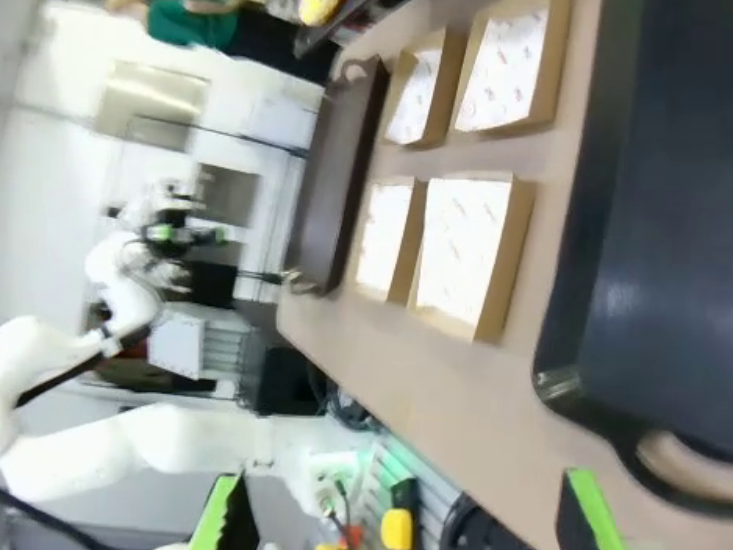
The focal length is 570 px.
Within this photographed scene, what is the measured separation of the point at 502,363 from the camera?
0.469 metres

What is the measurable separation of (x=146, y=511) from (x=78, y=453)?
364.9 centimetres

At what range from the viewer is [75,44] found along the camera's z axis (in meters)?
3.685

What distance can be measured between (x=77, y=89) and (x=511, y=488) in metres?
4.308

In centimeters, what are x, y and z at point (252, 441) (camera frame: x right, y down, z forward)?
(-20.0, 28.5, 93.8)

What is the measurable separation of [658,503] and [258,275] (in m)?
4.117

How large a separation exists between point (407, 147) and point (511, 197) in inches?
11.48

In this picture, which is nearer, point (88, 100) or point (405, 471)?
point (405, 471)

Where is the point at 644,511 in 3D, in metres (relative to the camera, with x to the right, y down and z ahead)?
(0.175, 0.146, 0.304)

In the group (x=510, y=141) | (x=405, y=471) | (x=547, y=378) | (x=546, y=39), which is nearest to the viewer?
(x=547, y=378)

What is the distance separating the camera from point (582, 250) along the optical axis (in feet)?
1.245

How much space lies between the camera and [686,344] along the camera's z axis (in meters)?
0.299

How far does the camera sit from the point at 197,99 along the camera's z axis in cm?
403.6

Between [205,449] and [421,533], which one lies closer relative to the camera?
[421,533]

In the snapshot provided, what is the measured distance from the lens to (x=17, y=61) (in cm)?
350.5

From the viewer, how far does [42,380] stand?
876mm

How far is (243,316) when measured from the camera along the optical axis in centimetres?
219.0

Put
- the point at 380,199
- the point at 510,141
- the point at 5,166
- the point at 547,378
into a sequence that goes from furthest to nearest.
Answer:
1. the point at 5,166
2. the point at 380,199
3. the point at 510,141
4. the point at 547,378

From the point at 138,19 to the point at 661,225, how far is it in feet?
9.609

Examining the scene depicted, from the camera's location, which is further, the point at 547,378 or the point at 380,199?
the point at 380,199

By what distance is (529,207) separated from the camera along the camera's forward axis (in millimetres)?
469

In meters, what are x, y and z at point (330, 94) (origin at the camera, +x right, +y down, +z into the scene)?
(-0.071, -0.352, 1.068)

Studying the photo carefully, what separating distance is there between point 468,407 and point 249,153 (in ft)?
12.983
